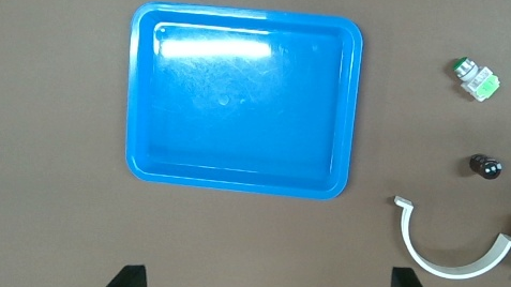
For someone standing behind the camera and looking the same way, is the capacitor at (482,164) to their left or right?
Right
To set a sponge in the opposite half of the image from the capacitor, should the robot put it in the left or right half?
Left
